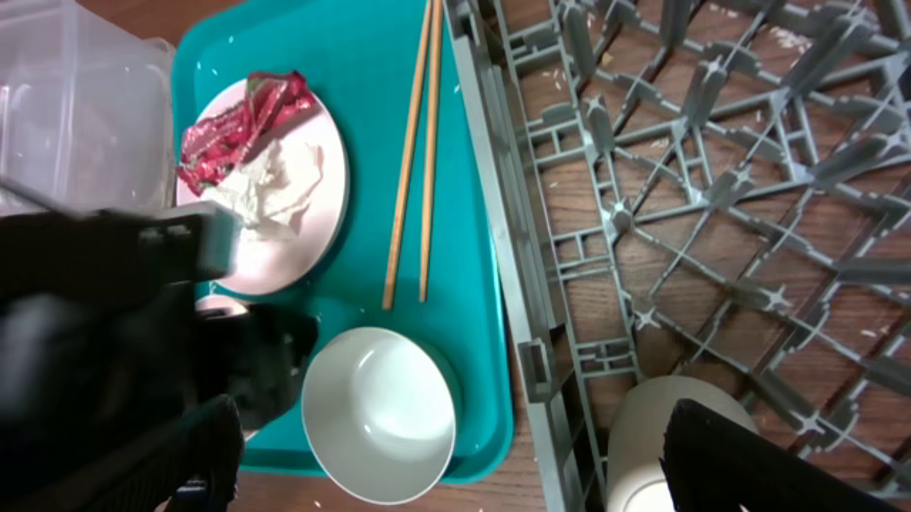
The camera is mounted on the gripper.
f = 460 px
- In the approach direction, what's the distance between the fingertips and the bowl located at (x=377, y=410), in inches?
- 7.9 inches
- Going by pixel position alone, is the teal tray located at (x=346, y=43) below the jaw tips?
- no
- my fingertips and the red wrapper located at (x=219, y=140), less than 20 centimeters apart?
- no
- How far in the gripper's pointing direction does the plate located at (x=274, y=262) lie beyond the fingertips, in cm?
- 28.6 centimeters
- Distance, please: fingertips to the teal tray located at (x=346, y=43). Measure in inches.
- 14.5 inches
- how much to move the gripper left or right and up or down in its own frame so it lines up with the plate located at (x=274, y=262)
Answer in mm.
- left: 155 millimeters, then down: 100 millimeters
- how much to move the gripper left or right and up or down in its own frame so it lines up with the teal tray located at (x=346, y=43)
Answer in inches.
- left: 3.5 inches, then up: 2.8 inches
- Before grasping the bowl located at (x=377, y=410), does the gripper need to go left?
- yes
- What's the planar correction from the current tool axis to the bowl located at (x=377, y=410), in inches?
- left: 2.3 inches, then down: 7.3 inches
